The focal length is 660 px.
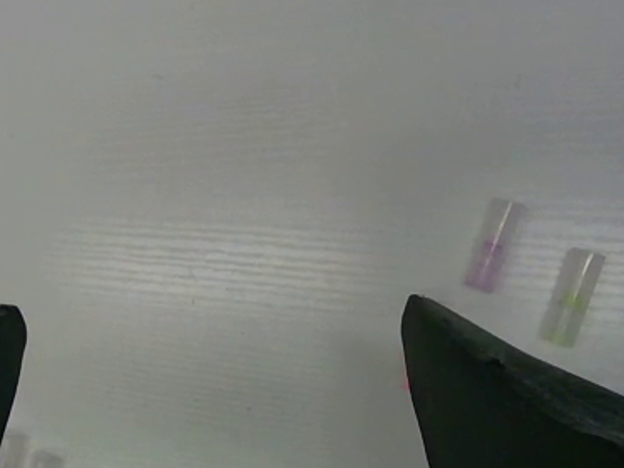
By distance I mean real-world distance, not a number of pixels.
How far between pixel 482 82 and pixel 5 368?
0.752 feet

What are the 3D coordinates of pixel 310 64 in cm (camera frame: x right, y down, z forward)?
(-0.1, -8.0, 31.2)

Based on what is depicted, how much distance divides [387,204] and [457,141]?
40 millimetres

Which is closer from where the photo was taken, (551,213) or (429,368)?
(429,368)

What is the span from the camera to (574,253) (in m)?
0.276

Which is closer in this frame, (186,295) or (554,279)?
(554,279)

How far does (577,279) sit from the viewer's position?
0.274m

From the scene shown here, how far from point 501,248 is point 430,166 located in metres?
0.045

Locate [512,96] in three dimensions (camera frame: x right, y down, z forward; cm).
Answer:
(8.3, -5.8, 28.8)

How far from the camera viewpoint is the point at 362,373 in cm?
29.2

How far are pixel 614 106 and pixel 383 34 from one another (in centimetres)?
10.0

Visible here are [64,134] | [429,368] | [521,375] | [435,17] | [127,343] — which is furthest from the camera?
[64,134]

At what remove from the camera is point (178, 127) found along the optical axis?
0.326 meters

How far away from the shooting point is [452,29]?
0.975 feet

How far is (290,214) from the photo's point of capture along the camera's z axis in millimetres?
307

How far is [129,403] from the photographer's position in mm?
318

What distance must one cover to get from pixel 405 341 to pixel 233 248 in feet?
0.565

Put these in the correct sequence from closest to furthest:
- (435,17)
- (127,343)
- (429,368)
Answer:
(429,368) < (435,17) < (127,343)

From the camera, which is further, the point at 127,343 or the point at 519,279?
the point at 127,343

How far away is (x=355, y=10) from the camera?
309 mm

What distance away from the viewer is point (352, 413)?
0.291m

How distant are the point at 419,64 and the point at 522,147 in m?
0.058

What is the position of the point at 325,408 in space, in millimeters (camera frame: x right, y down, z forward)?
(5, 77, 295)
